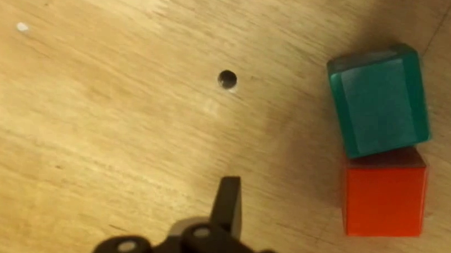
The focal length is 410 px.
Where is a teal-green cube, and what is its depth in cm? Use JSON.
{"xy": [375, 79], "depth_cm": 16.8}
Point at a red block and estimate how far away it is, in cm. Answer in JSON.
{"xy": [384, 176], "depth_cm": 18.4}
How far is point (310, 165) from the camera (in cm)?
21.6
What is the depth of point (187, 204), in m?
0.230
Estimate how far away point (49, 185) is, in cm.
23.2
